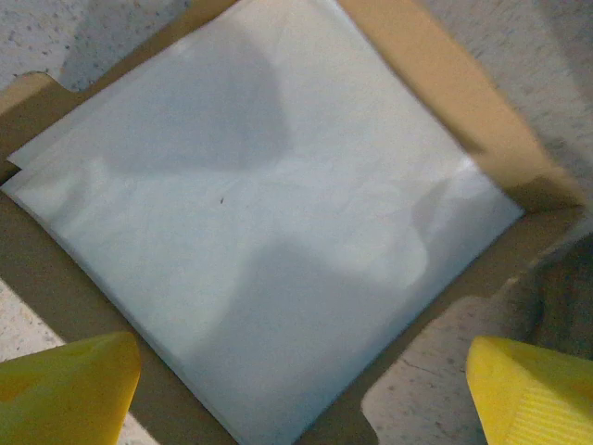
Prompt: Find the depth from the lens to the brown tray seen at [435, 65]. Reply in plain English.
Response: The camera is separated from the brown tray seen at [435, 65] by 18.3 cm.

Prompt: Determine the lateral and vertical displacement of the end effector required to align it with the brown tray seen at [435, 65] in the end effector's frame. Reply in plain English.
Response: For a straight-on approach to the brown tray seen at [435, 65], shift the end effector 6.7 cm right and 6.1 cm up.

